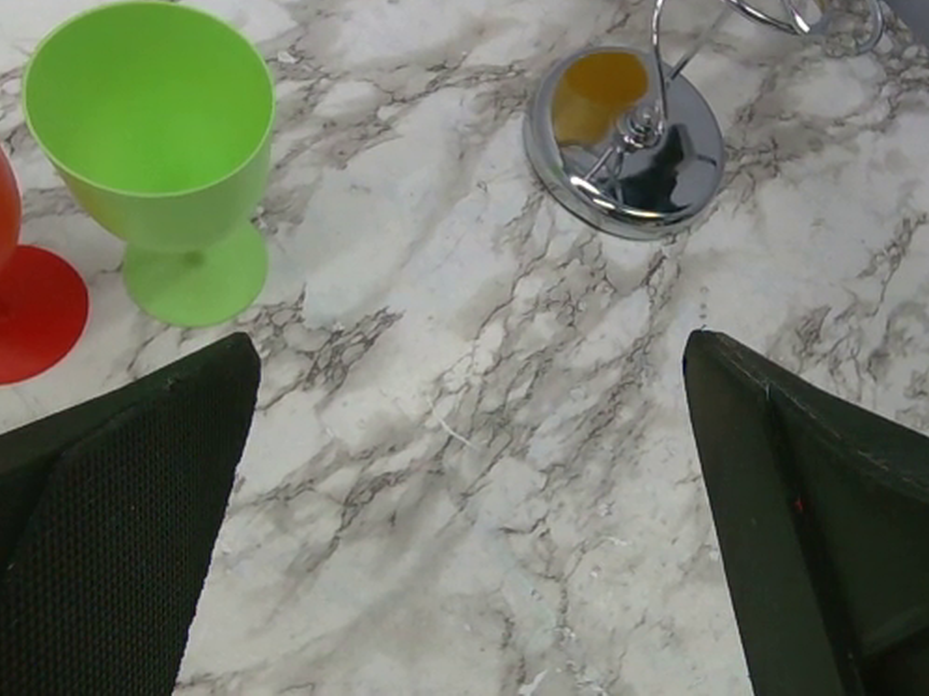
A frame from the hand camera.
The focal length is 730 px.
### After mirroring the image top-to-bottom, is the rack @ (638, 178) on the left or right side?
right

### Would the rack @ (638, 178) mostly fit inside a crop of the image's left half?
no

